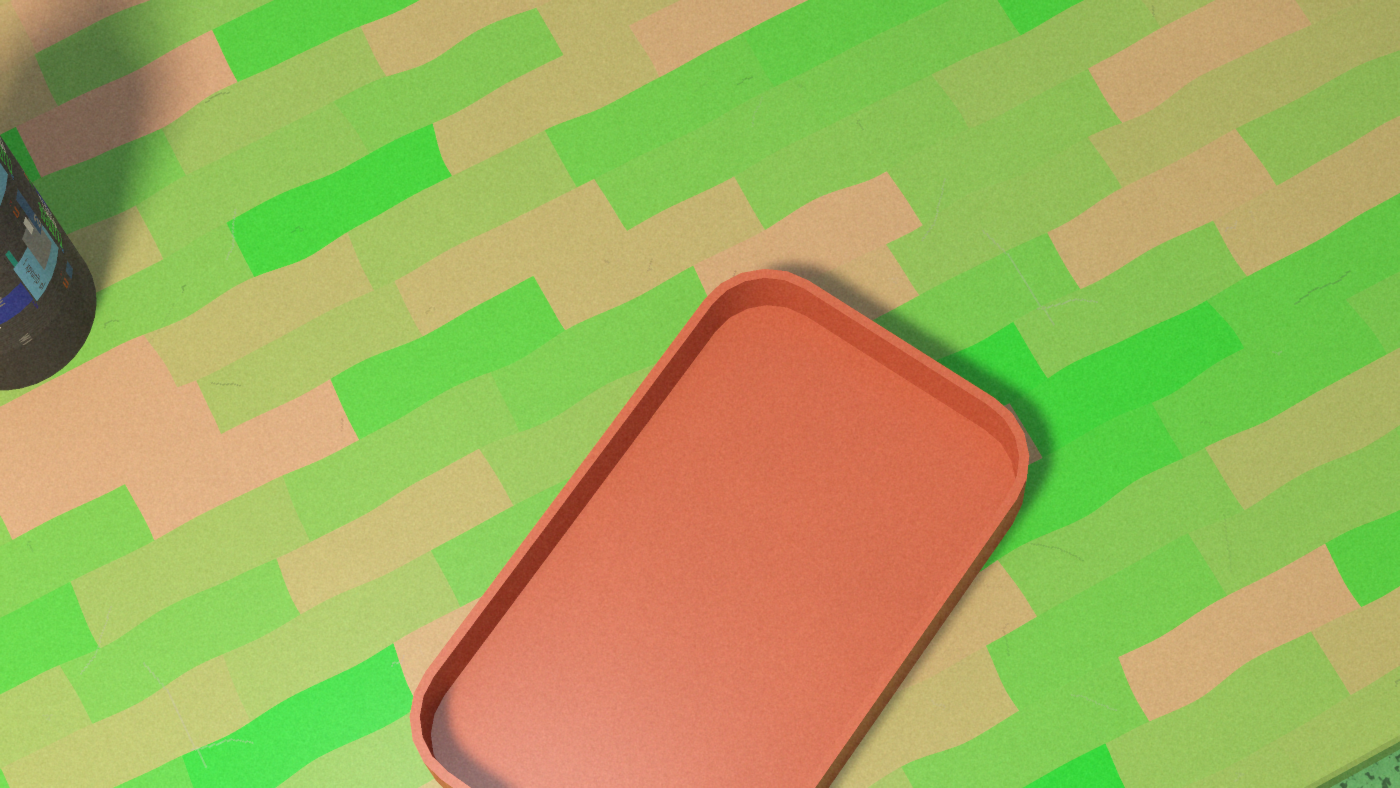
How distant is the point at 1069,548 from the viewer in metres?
1.185

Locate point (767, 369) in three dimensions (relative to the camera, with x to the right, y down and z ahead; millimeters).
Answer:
(29, -10, 1216)

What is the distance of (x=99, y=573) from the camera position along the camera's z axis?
120.4 centimetres

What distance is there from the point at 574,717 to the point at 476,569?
3.04 inches

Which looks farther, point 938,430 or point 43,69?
point 43,69

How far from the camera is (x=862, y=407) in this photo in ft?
3.962

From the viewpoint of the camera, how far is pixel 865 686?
1.167 metres

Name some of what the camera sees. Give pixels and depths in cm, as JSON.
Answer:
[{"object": "tray", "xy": [732, 562], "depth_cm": 118.8}]

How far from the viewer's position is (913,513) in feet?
3.906

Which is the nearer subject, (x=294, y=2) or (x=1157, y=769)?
(x=1157, y=769)

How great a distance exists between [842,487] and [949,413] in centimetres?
5.6

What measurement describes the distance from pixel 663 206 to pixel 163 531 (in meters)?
0.256

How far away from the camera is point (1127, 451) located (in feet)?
3.930

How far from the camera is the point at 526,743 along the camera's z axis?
1166mm

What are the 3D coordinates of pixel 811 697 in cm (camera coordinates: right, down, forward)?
(4.5, 12.4, 116.7)

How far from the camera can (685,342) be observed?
46.88 inches

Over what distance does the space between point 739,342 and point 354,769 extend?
24.1 cm
